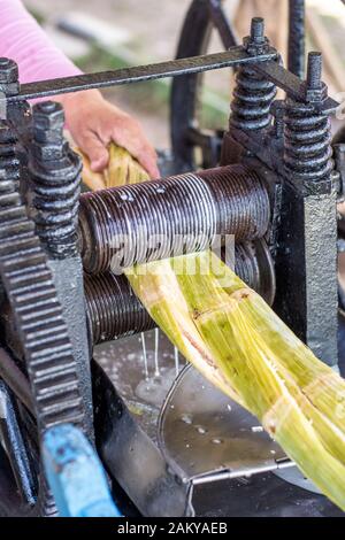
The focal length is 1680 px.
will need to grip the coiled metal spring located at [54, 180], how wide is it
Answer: 4 cm
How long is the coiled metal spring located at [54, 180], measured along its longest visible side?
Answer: 14 cm
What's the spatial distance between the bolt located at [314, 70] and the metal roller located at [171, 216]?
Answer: 20 cm
